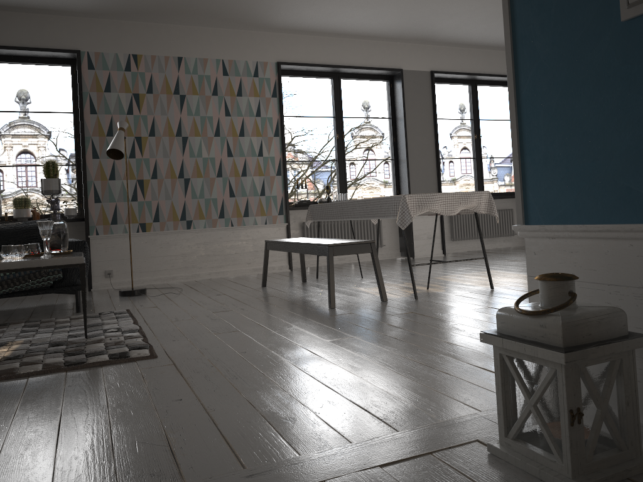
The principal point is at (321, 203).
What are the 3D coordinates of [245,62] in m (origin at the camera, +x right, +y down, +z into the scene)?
(-0.94, -1.73, 6.83)

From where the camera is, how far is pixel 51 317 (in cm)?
429

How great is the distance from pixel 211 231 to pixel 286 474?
5.27 meters

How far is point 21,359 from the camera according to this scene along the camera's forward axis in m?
2.83

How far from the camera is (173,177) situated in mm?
6426

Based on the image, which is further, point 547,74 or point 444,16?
point 444,16

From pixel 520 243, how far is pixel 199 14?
5.86 meters

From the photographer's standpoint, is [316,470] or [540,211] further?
[540,211]

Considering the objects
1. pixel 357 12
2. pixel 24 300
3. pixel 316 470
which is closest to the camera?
pixel 316 470

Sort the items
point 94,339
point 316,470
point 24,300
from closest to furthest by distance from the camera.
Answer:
point 316,470 → point 94,339 → point 24,300

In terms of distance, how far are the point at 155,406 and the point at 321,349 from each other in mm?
932

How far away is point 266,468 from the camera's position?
1478 millimetres

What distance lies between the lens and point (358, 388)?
6.94 ft

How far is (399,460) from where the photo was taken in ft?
4.86

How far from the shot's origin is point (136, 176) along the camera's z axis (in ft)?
20.6

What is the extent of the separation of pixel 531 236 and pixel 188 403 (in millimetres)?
1354

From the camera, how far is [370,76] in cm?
774

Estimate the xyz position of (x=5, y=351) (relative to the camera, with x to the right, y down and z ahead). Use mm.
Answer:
(-1724, 813, 3035)

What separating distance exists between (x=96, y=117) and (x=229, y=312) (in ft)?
10.7

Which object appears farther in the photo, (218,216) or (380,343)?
(218,216)

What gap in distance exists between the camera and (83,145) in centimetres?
603

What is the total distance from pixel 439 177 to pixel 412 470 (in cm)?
666

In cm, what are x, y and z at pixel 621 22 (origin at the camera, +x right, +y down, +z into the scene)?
(79, -48, 147)
